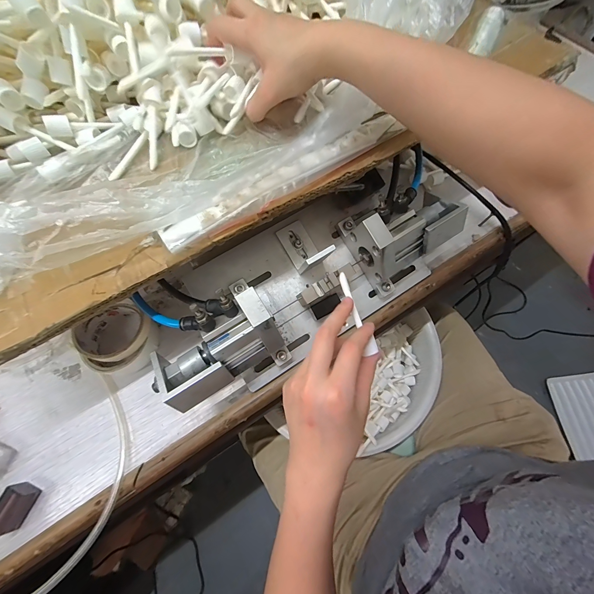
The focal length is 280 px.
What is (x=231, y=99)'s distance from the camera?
29.6 centimetres

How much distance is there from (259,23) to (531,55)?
0.318 meters

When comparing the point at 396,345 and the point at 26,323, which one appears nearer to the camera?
the point at 26,323

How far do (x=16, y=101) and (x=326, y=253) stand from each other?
1.064 feet

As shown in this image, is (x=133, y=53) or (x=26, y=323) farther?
(x=133, y=53)

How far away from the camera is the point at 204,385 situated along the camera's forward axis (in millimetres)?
271

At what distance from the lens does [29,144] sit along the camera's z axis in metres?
0.280

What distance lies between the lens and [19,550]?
295 millimetres

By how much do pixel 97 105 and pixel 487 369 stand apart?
684 millimetres

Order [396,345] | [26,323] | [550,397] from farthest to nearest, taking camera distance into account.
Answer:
[550,397], [396,345], [26,323]

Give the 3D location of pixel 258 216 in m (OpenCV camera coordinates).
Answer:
(-0.036, -0.074, 0.262)

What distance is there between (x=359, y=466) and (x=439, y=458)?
12.9 centimetres

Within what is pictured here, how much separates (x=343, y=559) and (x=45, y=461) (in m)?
0.384

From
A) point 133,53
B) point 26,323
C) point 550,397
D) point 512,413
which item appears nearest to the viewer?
point 26,323

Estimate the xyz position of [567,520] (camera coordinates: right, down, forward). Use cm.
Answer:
(15.5, 12.8, 16.3)

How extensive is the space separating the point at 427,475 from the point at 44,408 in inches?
19.09

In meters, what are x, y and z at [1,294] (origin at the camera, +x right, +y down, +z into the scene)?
(-0.257, -0.002, 0.248)

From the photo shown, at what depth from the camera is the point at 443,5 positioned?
31.3cm

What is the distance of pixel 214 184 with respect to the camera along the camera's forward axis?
0.246 metres

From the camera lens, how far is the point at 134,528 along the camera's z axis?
81.6 centimetres

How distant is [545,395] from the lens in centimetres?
102.3

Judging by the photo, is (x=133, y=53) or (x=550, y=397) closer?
(x=133, y=53)

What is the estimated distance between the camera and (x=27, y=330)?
23.2 cm
